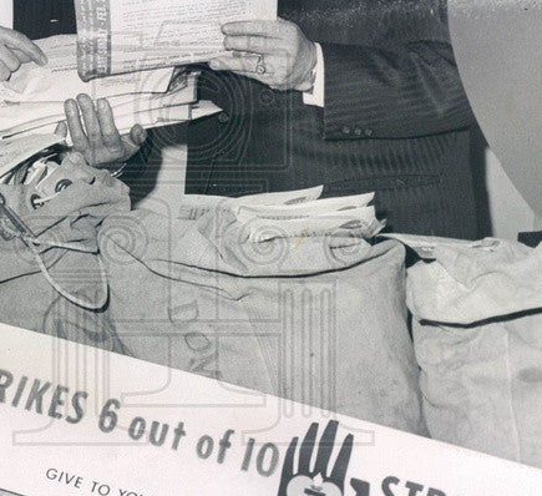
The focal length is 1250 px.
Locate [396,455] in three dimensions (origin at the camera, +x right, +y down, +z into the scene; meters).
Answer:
(0.17, 0.28, 1.71)

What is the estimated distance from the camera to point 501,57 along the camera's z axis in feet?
6.21

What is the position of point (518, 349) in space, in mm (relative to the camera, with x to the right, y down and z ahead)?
(330, 136, 1698)

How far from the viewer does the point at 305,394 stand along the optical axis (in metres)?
1.73

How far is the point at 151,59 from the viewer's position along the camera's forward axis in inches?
72.4

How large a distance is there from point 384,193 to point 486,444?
460 millimetres

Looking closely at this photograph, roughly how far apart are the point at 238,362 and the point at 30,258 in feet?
1.07

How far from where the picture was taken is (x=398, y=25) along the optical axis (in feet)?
6.34

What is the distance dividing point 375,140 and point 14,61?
22.8 inches

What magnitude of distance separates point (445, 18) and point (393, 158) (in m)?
0.23

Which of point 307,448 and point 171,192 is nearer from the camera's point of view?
point 307,448

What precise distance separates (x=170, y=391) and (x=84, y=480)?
171 millimetres

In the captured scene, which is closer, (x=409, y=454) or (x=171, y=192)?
(x=409, y=454)

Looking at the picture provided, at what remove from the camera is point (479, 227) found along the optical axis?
2.11 m

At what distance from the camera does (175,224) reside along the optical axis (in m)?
1.79

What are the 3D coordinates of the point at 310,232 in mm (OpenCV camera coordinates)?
(55, -22, 1745)

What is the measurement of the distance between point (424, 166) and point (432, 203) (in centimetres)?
6

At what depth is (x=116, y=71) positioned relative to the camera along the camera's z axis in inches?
73.3

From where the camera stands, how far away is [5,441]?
5.69 feet

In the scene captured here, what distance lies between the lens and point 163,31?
5.99 ft
